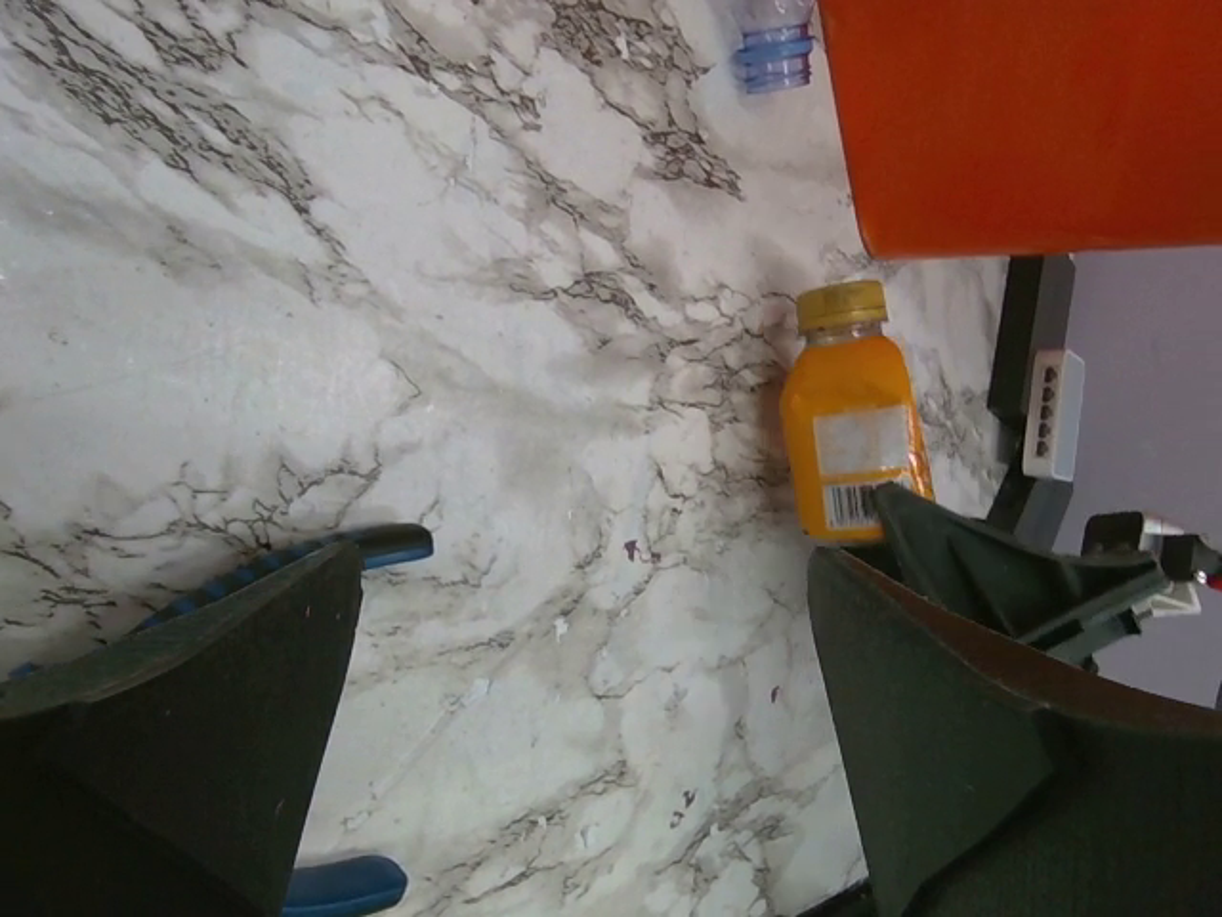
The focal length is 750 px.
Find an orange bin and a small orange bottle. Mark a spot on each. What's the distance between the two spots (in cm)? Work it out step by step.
Orange bin: at (1012, 125), depth ≈ 34.7 cm
Small orange bottle: at (850, 419), depth ≈ 32.8 cm
Offset across the image ≈ 16.3 cm
Depth offset = 34.7 - 32.8 = 1.9 cm
Distance = √(offset across the image² + depth offset²) = √(16.3² + 1.9²) = 16.4 cm
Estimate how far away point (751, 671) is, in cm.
38.8
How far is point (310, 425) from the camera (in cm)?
21.1
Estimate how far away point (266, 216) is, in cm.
19.8
